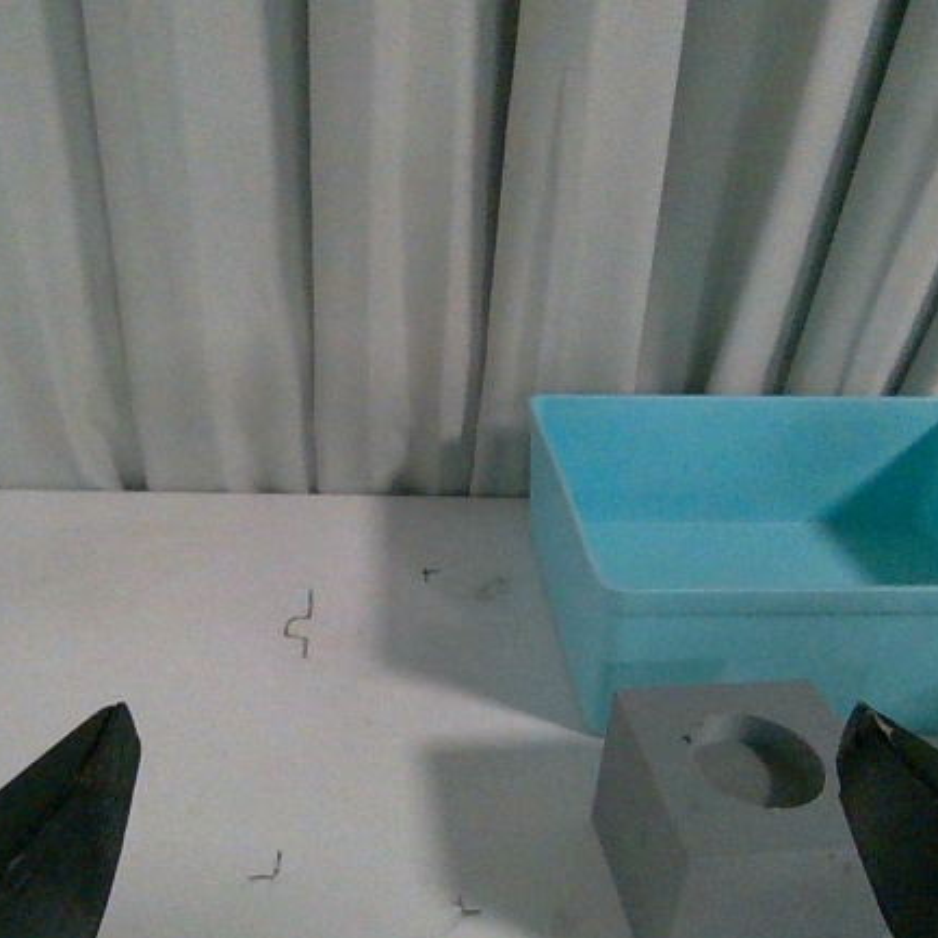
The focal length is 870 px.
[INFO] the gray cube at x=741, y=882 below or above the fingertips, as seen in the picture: below
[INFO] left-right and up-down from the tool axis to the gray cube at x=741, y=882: 11.6 cm right; 19.2 cm down
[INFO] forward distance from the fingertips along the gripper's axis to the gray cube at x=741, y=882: 12.6 cm
